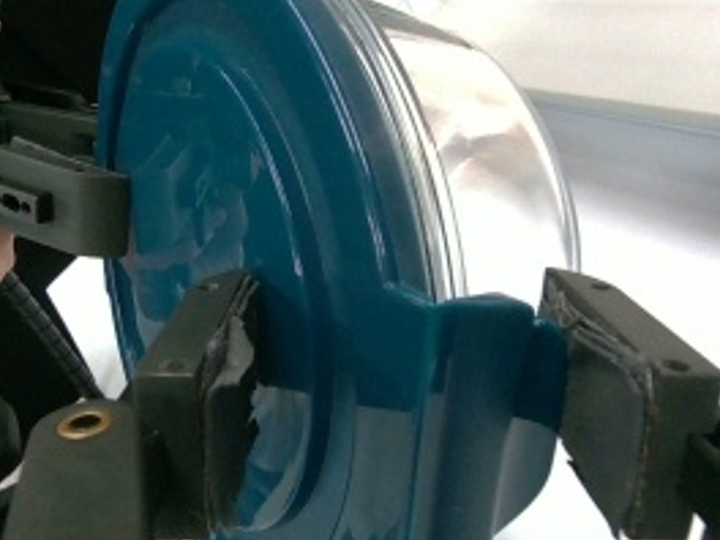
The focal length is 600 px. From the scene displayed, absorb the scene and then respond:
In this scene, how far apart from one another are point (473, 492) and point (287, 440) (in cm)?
3.4

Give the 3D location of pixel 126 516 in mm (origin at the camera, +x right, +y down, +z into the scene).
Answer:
(-20, 21, 50)

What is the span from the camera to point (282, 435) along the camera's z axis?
0.100 m

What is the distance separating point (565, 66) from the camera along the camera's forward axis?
316 mm

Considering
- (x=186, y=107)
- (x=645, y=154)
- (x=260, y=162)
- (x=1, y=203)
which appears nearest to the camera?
(x=260, y=162)

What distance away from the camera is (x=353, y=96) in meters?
0.081

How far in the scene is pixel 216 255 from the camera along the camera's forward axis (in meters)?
0.118

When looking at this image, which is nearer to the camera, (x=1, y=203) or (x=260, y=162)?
(x=260, y=162)

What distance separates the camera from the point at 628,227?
0.260m

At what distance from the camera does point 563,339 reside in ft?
0.282

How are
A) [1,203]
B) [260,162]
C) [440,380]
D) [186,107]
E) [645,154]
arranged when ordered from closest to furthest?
1. [440,380]
2. [260,162]
3. [186,107]
4. [1,203]
5. [645,154]

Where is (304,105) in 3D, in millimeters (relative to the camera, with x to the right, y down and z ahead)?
(-8, -24, 86)

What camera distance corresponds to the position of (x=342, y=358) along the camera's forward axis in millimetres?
86

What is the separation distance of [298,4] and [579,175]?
235 millimetres

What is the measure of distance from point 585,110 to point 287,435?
266 mm

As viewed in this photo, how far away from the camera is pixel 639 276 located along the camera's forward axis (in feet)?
0.802

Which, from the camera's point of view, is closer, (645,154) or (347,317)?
(347,317)

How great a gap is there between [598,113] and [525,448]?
254 mm

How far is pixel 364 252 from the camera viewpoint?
80 millimetres

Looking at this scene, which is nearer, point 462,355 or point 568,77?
point 462,355

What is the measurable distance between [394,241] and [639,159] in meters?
0.240

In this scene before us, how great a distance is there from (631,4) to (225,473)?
0.337m

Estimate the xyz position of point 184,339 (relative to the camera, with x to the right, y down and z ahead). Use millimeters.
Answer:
(-22, 9, 74)
